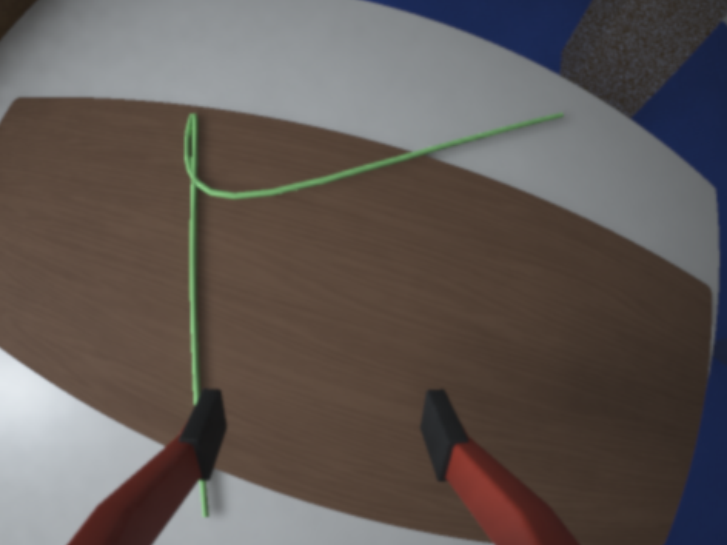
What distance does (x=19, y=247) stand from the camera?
0.194 meters

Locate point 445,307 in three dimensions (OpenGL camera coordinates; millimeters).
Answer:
(45, -19, -202)

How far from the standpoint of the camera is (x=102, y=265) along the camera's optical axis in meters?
0.195

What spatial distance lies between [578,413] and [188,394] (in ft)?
0.747

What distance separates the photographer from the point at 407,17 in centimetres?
26.9

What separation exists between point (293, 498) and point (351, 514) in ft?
0.108

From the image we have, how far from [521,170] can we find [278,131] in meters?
0.162

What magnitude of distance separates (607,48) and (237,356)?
1.418 meters

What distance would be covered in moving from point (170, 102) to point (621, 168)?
349mm

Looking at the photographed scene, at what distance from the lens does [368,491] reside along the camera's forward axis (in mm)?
173

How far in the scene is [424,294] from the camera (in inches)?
8.00

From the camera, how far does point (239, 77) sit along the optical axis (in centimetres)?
24.1

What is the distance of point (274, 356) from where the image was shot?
18.9 cm

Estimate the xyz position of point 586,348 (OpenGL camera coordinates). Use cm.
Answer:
(13.9, -4.4, -20.1)

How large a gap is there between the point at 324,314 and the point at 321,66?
7.13 inches

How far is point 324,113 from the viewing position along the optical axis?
0.234 metres

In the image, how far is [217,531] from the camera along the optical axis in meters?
0.162

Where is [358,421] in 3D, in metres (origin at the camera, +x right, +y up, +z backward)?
(-0.002, -0.077, -0.183)
